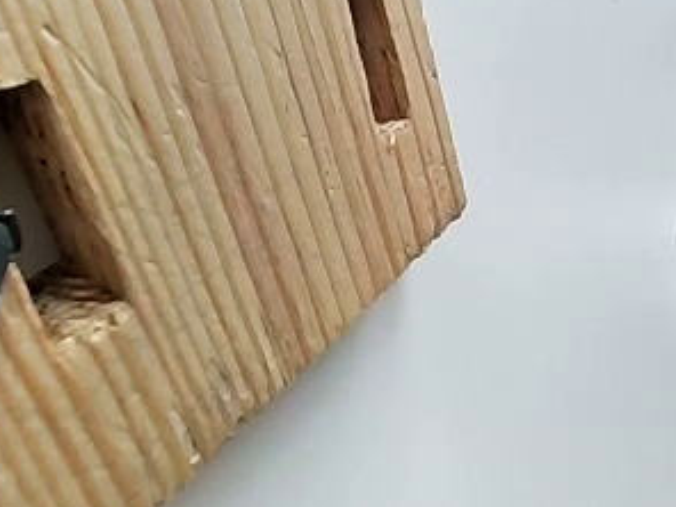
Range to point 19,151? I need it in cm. Maybe 10.7cm.
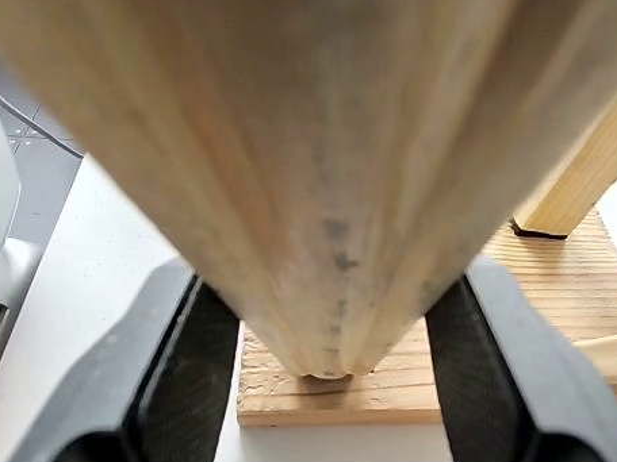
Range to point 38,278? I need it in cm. Maybe 24.5cm.
